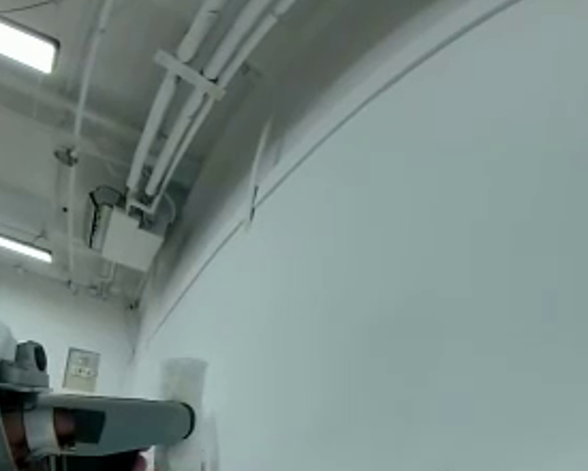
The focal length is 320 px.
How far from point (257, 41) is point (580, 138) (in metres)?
1.544

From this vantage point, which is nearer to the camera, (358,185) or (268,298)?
(358,185)

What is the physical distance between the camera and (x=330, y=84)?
1547 mm

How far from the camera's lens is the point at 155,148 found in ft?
8.503

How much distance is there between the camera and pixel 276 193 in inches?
55.78

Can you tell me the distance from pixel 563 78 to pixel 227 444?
137.8 centimetres

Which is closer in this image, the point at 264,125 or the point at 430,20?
the point at 430,20

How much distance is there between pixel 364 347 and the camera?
599mm

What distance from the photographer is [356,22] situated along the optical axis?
68.78 inches

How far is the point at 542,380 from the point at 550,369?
0.018 meters

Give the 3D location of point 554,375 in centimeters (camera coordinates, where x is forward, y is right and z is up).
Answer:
(26.8, 29.8, -15.9)

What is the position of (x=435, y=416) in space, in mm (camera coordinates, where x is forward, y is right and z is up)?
(396, 193, -267)

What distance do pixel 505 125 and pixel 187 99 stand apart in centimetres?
213.7

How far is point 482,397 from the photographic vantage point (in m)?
0.342

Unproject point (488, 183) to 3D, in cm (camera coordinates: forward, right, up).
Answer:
(49.2, 31.9, 10.6)

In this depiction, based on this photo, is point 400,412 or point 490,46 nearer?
point 400,412

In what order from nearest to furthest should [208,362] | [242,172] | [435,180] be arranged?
[435,180] < [208,362] < [242,172]

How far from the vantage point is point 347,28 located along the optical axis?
181.0 centimetres

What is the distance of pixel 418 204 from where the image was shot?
0.630 meters

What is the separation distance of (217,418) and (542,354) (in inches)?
47.74

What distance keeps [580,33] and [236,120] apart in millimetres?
3000

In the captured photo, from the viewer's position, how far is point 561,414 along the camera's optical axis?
0.240m

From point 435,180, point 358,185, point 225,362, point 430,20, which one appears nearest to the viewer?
point 435,180
